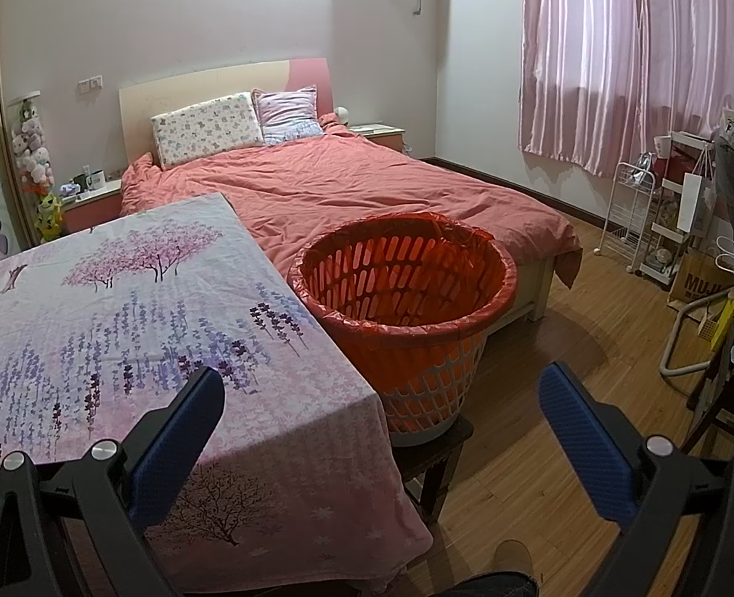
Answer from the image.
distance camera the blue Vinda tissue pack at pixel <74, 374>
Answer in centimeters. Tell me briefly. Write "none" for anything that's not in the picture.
none
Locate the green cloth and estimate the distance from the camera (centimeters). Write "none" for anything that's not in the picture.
none
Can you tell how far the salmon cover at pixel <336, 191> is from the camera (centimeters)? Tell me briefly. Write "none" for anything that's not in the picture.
It's roughly 143.9 cm from the lens.
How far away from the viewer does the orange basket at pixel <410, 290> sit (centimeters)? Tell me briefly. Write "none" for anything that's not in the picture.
Depth: 60.2 cm.
